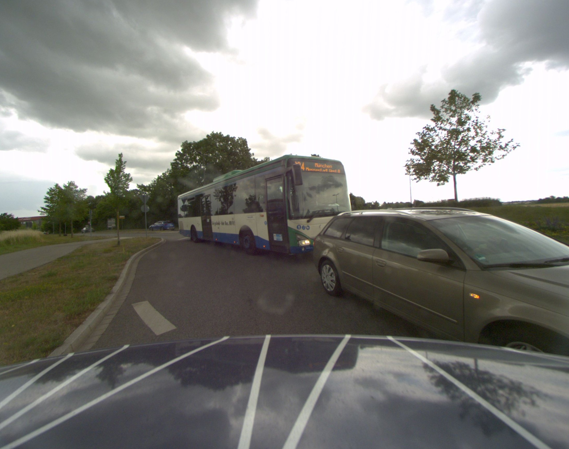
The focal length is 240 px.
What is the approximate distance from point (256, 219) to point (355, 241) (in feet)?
13.3

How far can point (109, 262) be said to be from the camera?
8541 mm

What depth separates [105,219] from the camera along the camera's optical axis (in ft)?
215

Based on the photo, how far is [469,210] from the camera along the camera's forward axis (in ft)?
45.0

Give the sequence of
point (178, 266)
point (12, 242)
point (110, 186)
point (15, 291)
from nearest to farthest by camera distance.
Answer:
point (15, 291) < point (178, 266) < point (110, 186) < point (12, 242)

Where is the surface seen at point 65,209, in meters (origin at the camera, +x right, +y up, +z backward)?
(-22.07, 1.51, -22.09)

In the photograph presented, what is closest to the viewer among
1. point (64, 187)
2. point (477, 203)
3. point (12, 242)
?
point (477, 203)

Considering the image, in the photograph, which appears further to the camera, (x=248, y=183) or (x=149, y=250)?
(x=149, y=250)

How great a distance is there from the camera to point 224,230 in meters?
9.48

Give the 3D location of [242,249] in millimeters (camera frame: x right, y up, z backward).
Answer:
(-1585, -921, -8632)

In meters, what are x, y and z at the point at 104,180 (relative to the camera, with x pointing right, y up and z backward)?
(-10.24, 2.45, -12.55)

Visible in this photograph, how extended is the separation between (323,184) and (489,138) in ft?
47.3

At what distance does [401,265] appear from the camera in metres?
3.19

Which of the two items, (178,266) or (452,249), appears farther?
(178,266)

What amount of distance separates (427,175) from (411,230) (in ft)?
62.8

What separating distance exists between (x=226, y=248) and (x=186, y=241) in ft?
19.4

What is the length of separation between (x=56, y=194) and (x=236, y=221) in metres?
32.0

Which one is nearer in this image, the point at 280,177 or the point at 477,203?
the point at 280,177

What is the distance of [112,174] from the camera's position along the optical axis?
12.5m

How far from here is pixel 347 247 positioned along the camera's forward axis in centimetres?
401

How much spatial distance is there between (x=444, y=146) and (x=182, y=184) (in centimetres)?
3688

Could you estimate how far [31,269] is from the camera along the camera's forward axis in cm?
758

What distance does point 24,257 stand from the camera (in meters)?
10.7
